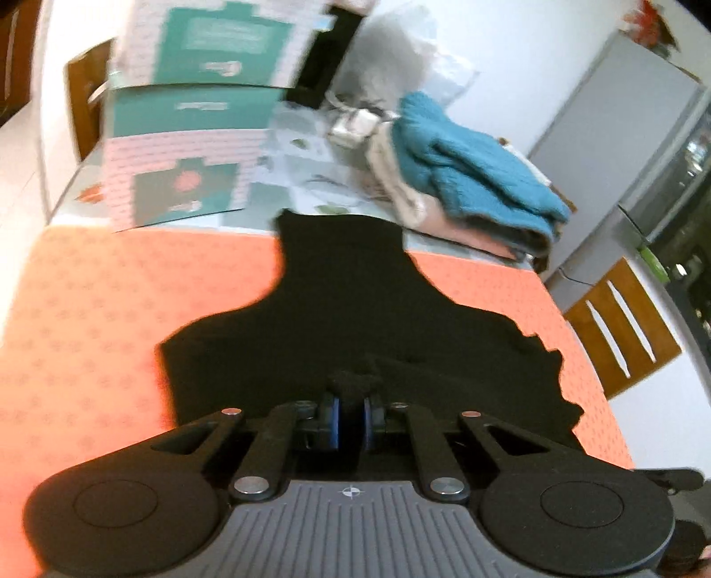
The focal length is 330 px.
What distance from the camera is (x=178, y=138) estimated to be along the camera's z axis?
237 mm

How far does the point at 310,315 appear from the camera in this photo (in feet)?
0.98

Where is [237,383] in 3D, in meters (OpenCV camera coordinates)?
(-0.080, 0.052, 0.224)

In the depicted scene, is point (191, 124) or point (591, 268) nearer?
point (191, 124)

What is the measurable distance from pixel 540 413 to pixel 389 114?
1.983ft

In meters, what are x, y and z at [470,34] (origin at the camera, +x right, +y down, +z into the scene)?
(0.386, -0.882, 0.740)

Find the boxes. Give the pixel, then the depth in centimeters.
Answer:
[195, 111], 22.7 centimeters

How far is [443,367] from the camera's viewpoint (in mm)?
321

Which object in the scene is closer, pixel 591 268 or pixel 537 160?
pixel 591 268

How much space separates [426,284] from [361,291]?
105mm

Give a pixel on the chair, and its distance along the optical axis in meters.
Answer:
(622, 329), 0.898 meters

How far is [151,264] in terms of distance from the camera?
0.873ft

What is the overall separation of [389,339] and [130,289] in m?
0.24

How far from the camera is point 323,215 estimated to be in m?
0.39

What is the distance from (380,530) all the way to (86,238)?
34.5cm

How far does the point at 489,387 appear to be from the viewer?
316mm

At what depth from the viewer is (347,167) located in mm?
551

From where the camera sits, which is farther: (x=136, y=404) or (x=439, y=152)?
(x=439, y=152)

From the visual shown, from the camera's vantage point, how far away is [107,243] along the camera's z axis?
253mm
